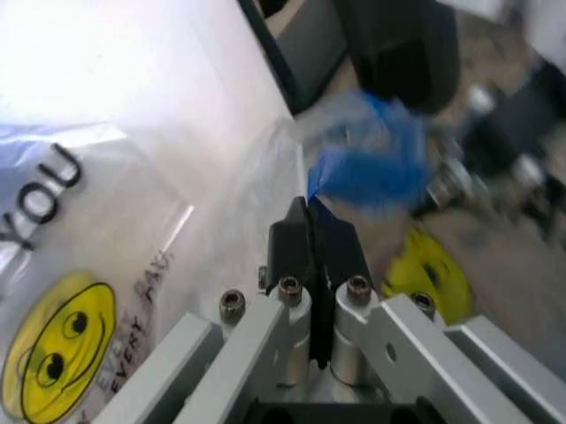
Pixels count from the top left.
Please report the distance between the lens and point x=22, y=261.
9.9 in or so.
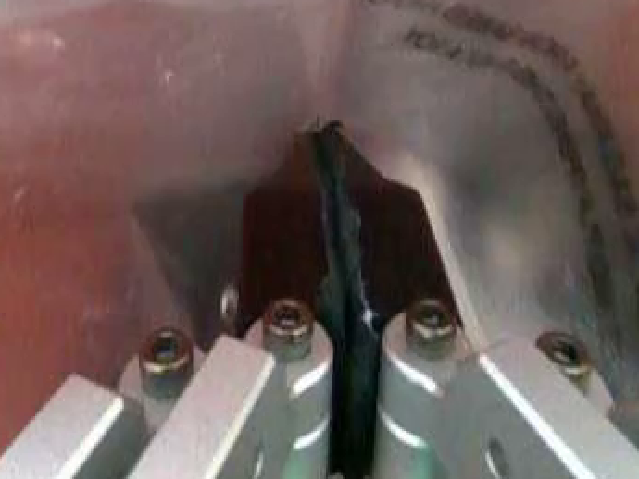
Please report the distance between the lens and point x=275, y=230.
4.4 in or so.
